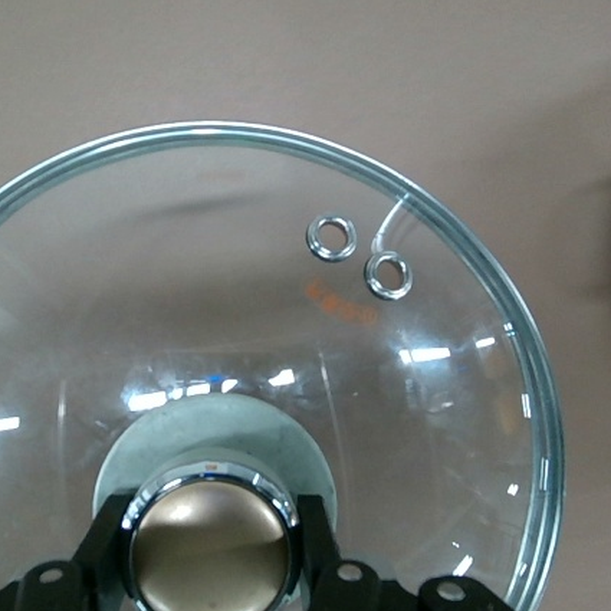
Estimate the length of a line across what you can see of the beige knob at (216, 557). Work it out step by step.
Actual size ≈ 3.8 cm
Edges: (131, 557), (289, 557)
Size in pixels = 289 − 131 = 158 px
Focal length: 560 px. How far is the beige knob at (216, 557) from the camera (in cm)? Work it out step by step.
Distance = focal length × actual size / size in pixels = 560 × 3.8 / 158 = 13.5 cm
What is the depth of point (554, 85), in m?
0.32
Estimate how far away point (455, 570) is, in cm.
21.9
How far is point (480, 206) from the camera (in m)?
0.33
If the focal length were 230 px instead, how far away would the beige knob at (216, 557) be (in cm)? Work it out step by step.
Distance = focal length × actual size / size in pixels = 230 × 3.8 / 158 = 5.5 cm
